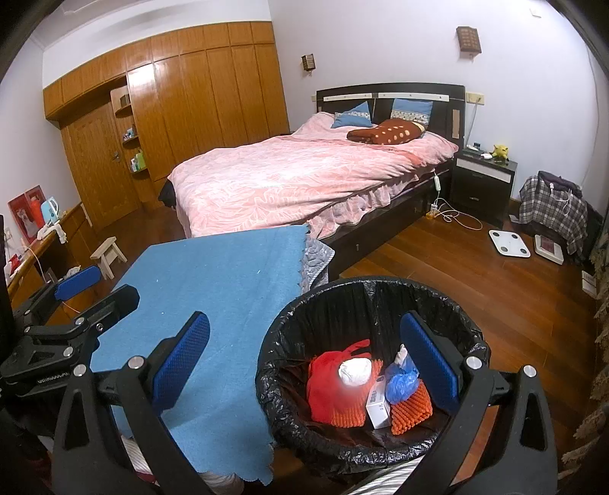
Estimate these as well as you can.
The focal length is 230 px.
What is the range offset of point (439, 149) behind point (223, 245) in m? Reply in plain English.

0.79 m farther.

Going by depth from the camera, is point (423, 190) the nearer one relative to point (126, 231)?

Yes

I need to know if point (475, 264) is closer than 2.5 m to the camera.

Yes

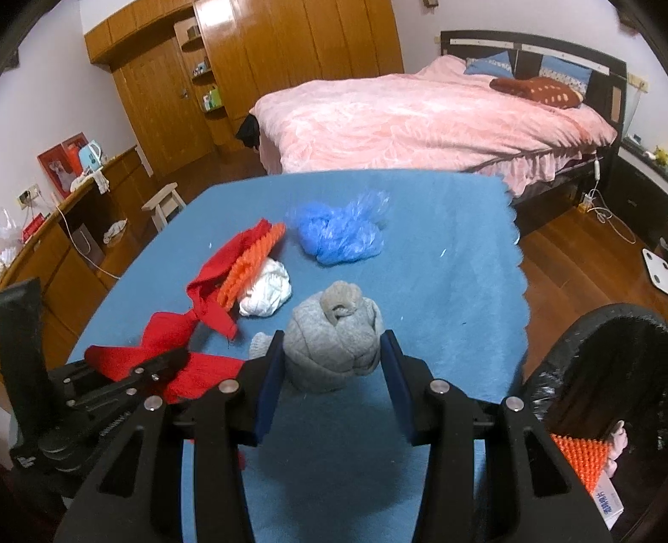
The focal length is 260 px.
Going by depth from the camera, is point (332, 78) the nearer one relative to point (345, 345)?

No

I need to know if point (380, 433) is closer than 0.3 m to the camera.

Yes

